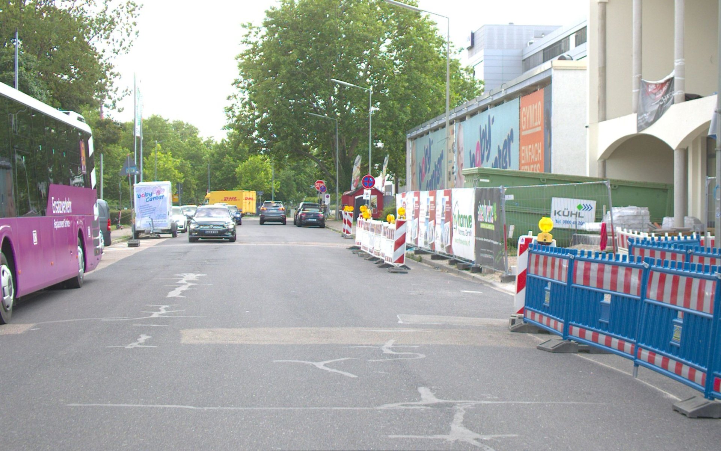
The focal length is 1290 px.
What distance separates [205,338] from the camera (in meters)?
13.9

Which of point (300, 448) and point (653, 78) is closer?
point (300, 448)

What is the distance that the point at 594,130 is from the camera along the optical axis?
52.4 meters

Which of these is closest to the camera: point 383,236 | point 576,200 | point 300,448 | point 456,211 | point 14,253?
point 300,448

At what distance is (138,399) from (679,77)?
32.3m

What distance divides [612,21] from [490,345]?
34.7 meters

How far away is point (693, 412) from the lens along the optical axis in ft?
31.3

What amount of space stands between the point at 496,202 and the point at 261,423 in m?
20.7

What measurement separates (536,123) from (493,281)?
3449cm

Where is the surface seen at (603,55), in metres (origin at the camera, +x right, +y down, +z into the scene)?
(8.90, -5.95, 46.63)

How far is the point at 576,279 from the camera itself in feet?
46.9

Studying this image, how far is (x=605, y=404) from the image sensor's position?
9.76 metres

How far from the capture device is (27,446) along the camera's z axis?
25.6 feet

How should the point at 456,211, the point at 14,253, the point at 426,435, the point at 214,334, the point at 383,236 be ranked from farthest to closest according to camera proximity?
the point at 383,236, the point at 456,211, the point at 14,253, the point at 214,334, the point at 426,435

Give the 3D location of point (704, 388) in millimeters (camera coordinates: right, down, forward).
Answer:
(3000, 1437, 11154)

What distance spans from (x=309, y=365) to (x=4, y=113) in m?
6.88

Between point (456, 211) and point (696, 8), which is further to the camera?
point (696, 8)

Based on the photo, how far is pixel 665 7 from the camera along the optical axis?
4671 cm

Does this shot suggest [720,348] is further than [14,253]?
No

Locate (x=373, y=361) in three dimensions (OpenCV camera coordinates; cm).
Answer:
(15, 132, 1218)

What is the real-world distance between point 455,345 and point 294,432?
536 cm

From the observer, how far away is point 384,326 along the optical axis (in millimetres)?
15548

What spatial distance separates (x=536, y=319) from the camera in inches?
647
